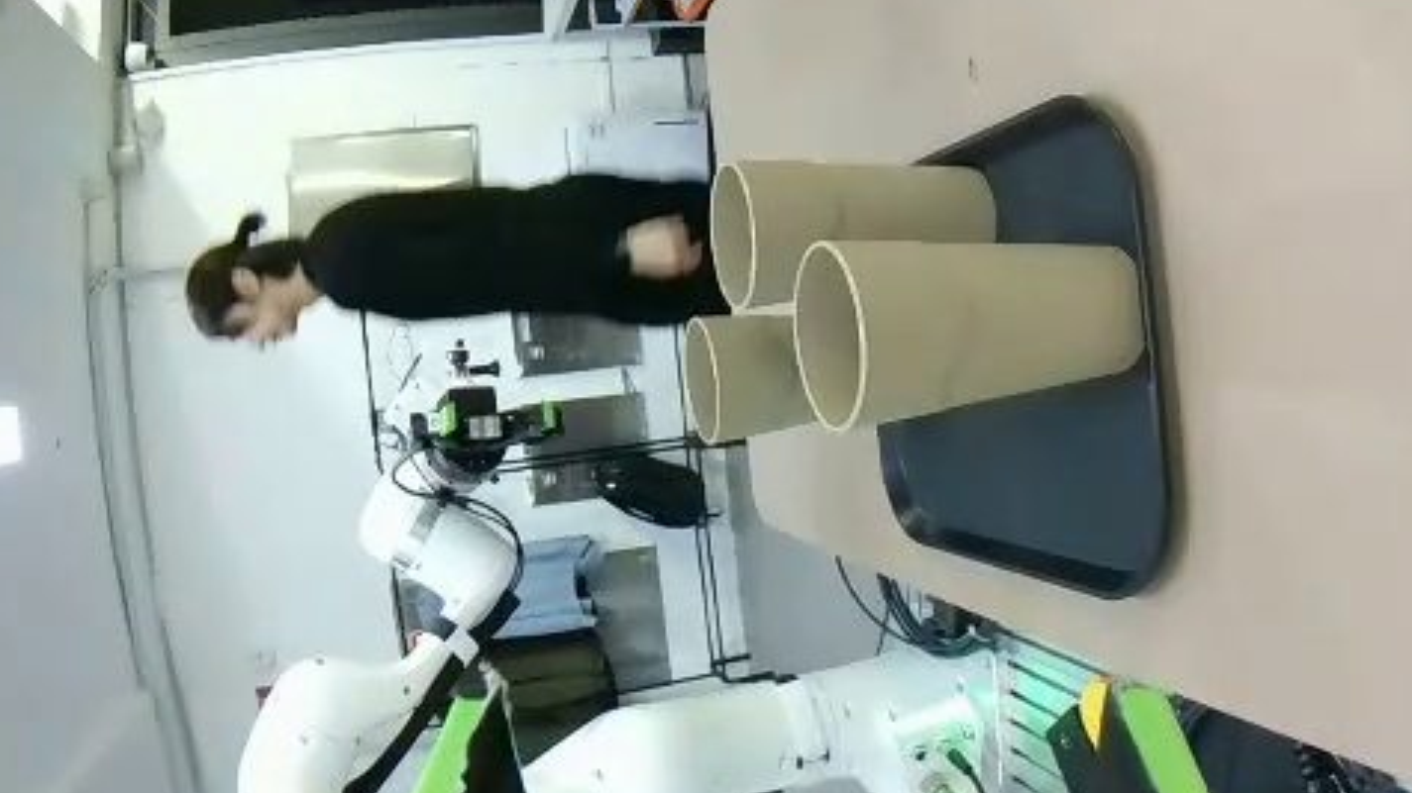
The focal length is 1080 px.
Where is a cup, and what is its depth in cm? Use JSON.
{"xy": [774, 209], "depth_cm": 57.2}
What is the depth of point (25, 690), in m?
2.65
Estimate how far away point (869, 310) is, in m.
0.44
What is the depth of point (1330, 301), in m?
0.39
